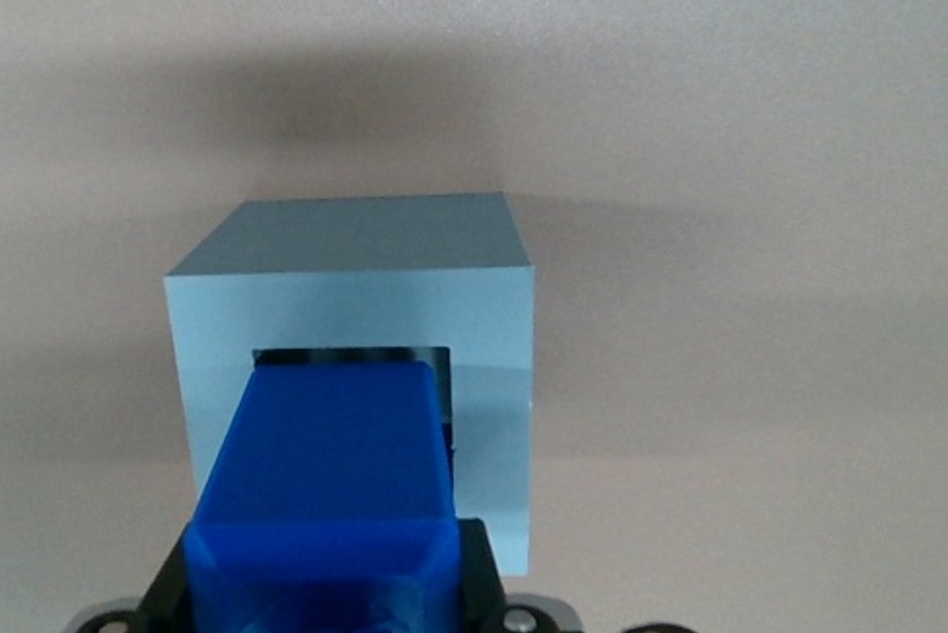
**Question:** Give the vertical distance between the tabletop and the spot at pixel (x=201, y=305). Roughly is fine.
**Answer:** 78 mm

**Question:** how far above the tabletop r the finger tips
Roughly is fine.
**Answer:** 120 mm

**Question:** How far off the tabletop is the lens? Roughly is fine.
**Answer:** 249 mm

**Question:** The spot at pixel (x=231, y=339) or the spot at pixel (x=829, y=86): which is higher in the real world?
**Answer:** The spot at pixel (x=231, y=339)

